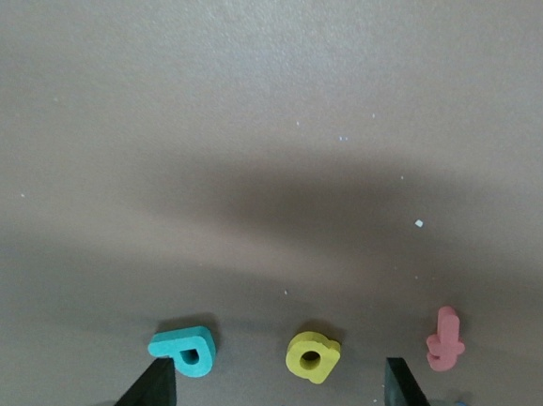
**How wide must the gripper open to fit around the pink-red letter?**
~16 mm

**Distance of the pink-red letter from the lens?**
~182 mm

